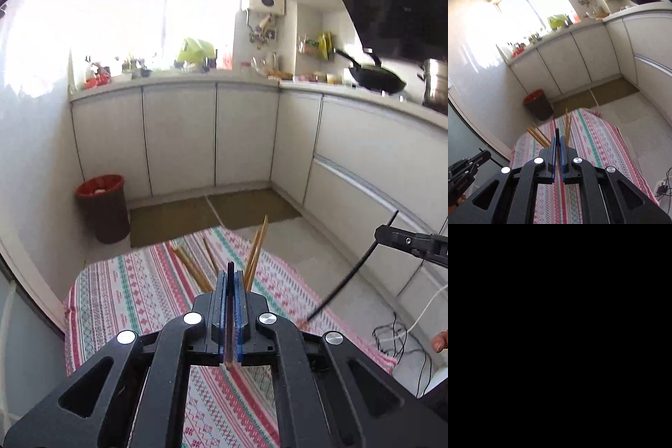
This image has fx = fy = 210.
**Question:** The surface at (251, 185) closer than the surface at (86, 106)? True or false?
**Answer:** False

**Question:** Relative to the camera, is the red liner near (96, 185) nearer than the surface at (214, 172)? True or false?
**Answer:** True

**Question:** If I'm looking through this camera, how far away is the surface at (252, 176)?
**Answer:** Approx. 140.7 cm

